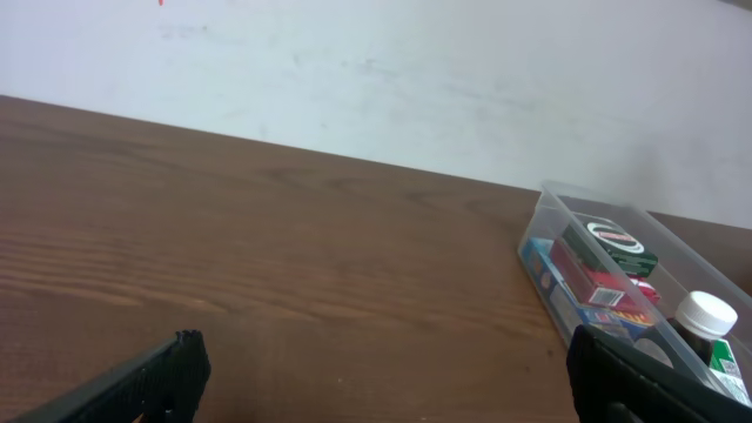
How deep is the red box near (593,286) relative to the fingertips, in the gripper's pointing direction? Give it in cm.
22.7
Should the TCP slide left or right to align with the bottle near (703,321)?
right
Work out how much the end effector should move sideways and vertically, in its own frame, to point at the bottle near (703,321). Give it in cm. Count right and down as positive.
+23.0, +11.5
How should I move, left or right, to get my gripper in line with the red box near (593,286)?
right
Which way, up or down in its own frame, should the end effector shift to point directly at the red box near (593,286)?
down
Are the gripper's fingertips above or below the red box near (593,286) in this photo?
below
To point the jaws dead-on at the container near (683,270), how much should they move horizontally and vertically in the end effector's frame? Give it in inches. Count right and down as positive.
+12.2, +5.9
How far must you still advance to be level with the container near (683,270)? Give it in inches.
9.8
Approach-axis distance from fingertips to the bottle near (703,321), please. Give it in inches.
5.3
